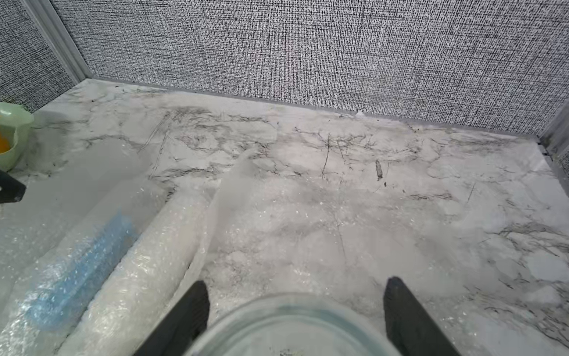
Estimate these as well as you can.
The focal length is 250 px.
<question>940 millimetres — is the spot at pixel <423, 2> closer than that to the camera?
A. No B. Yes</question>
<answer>B</answer>
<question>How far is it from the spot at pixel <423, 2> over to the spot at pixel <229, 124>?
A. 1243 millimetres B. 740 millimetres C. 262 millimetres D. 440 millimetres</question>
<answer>D</answer>
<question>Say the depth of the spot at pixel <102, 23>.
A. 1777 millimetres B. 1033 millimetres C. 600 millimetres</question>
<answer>C</answer>
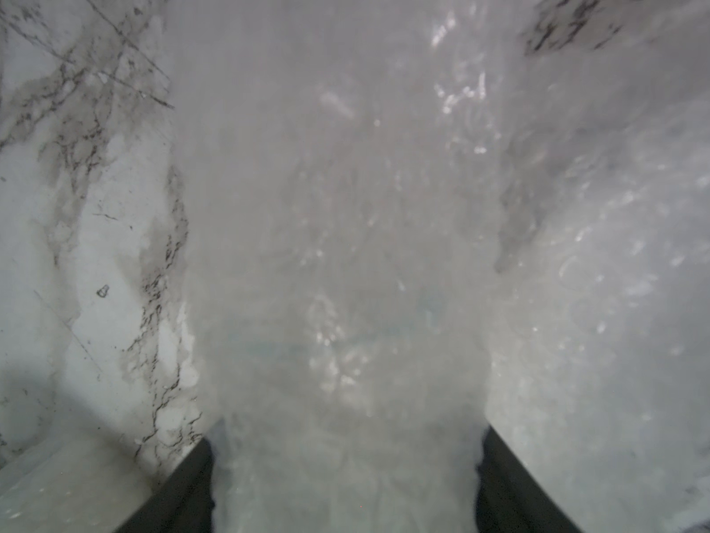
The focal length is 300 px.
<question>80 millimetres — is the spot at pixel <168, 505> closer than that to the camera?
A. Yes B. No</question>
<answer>A</answer>
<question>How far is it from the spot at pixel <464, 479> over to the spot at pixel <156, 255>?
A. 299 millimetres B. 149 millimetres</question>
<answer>B</answer>
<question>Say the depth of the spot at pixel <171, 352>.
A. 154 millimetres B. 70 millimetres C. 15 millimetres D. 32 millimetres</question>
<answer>A</answer>
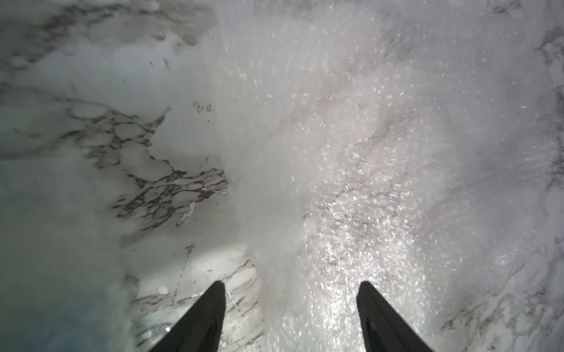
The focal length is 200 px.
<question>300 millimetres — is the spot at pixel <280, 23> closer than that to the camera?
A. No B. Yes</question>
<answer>B</answer>
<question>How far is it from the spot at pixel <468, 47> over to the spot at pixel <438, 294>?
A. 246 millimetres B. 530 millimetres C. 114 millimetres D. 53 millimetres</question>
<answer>A</answer>
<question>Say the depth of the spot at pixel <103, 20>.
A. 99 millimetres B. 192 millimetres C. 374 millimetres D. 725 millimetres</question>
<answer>A</answer>
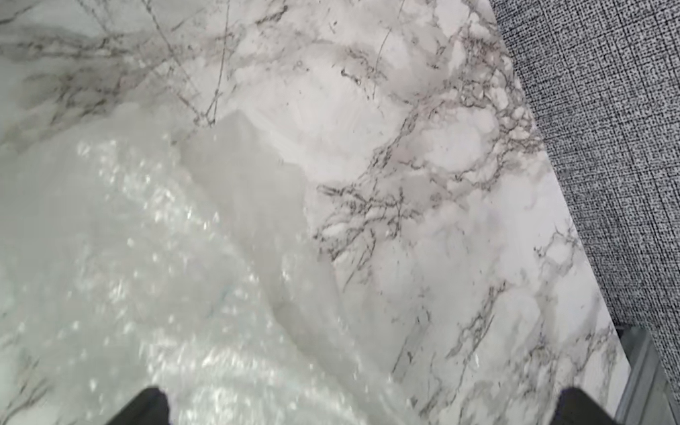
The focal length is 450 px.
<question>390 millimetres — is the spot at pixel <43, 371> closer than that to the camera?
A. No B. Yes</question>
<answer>B</answer>
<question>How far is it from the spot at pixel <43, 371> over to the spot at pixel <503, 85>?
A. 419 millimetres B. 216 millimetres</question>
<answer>A</answer>
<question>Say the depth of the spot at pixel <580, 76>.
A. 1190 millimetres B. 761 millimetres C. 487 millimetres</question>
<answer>C</answer>
